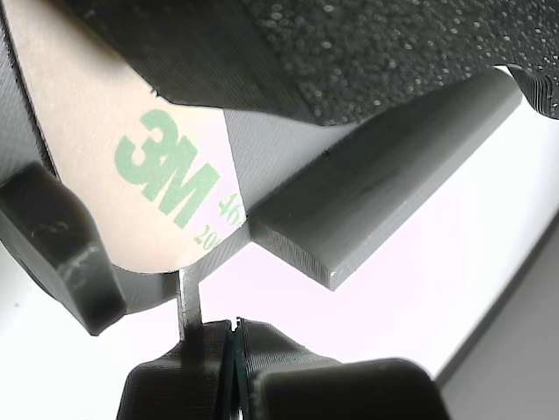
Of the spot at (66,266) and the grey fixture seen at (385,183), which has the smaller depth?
spot at (66,266)
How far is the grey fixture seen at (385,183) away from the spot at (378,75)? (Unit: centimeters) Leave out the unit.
6.6
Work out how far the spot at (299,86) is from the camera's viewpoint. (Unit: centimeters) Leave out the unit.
6.1
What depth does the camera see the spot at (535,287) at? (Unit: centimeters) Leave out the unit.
70.6
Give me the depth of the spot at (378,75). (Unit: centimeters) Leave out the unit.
6.3
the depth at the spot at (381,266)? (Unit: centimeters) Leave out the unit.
32.7
